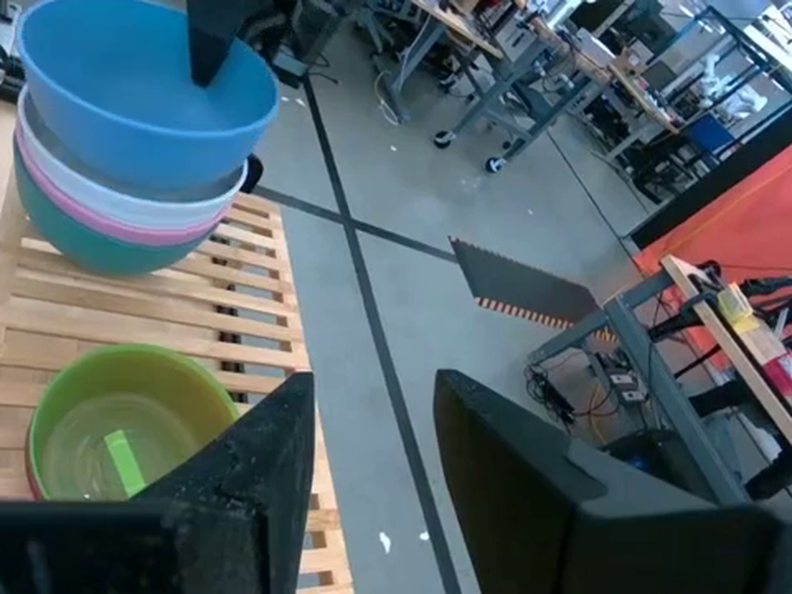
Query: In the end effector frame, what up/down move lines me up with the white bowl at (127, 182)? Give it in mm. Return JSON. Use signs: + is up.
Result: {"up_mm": 13}
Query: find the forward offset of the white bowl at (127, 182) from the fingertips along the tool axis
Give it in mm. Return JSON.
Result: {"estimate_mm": 211}
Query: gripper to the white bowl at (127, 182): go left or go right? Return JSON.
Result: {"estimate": "left"}
